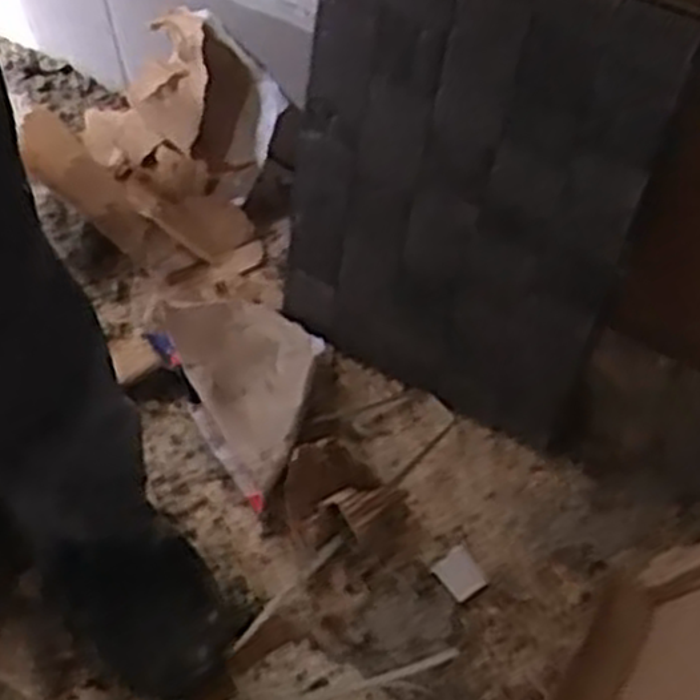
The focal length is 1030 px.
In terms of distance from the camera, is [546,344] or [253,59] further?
[253,59]

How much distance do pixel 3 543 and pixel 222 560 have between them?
0.651 ft

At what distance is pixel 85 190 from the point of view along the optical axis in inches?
40.78

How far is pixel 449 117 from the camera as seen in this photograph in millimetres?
821

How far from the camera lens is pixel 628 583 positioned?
3.054 feet

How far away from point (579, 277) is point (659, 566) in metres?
0.274

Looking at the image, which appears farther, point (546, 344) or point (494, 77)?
point (546, 344)

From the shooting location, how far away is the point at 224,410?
38.47 inches

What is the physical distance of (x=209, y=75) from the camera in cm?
103.4

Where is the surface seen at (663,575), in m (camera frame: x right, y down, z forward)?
(0.271, 0.192, 0.914)

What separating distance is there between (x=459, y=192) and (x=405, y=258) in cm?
9.6

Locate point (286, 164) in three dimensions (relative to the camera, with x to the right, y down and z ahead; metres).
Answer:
(-0.070, -0.206, 1.124)

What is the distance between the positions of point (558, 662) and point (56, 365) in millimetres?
486

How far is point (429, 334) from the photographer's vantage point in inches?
38.01

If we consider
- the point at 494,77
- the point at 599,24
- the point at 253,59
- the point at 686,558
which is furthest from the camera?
the point at 253,59

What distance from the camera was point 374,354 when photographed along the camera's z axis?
1016mm

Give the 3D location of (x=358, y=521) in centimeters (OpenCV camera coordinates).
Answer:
(0.8, 14.5, 90.9)

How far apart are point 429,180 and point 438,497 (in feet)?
1.041

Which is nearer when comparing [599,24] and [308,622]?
[599,24]

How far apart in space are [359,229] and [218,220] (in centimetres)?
22.6

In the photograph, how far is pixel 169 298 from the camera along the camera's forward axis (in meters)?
1.034

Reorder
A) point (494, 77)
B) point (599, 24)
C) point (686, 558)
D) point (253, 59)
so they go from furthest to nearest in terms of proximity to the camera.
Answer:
point (253, 59) → point (686, 558) → point (494, 77) → point (599, 24)

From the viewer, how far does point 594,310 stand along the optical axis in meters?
0.857
